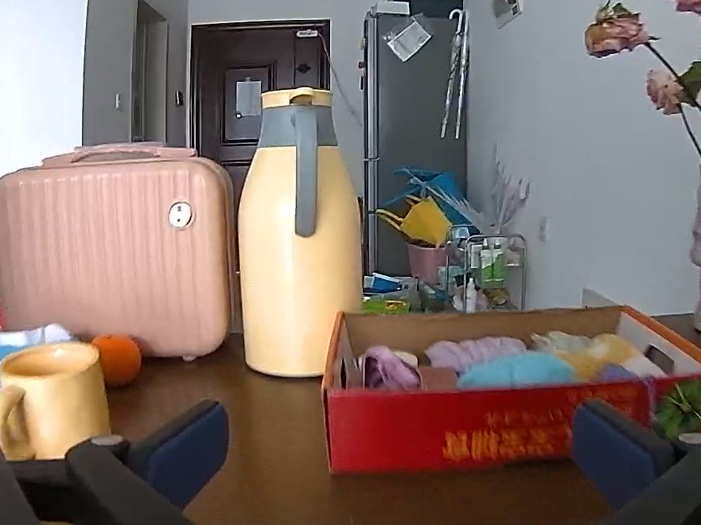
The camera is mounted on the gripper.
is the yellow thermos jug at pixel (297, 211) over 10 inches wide no
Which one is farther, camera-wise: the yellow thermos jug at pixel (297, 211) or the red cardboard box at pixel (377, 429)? the yellow thermos jug
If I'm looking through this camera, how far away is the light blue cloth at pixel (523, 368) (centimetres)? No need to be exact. 46 centimetres
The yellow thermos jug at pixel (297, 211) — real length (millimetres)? 301 millimetres
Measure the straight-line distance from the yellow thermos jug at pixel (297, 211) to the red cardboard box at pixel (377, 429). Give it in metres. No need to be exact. 0.24 metres
